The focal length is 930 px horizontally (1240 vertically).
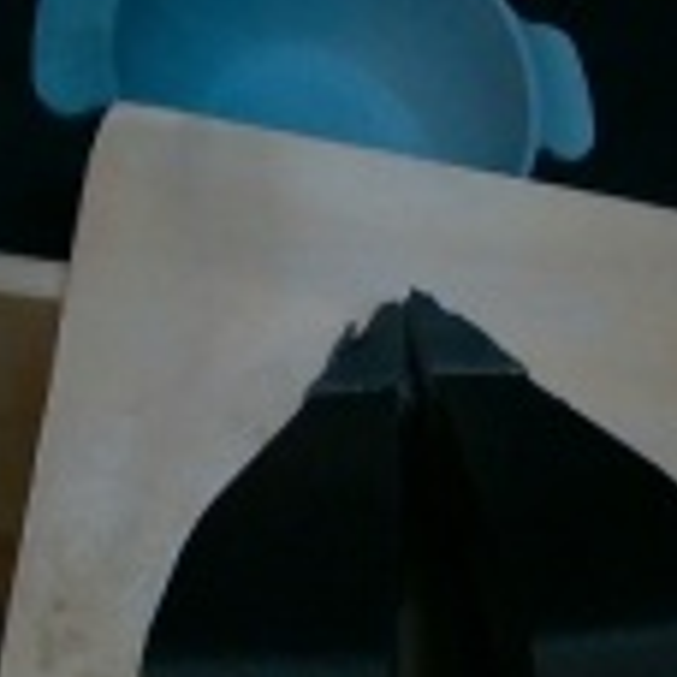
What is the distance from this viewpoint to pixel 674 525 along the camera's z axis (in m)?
0.084

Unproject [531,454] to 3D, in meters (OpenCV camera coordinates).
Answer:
(0.020, 0.009, 0.098)

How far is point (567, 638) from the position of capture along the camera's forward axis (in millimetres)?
74

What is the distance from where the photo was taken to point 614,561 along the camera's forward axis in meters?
0.081

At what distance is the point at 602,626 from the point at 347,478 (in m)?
0.031

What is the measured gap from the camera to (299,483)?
96 millimetres

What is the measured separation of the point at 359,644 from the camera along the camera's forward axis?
0.075 metres

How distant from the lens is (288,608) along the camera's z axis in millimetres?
79

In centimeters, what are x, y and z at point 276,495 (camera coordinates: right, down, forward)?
(-0.6, 1.2, 9.4)

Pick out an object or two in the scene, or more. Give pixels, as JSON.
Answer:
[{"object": "blue-grey bowl", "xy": [305, 2]}]

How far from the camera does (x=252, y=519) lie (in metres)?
0.090

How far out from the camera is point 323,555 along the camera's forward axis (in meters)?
0.085
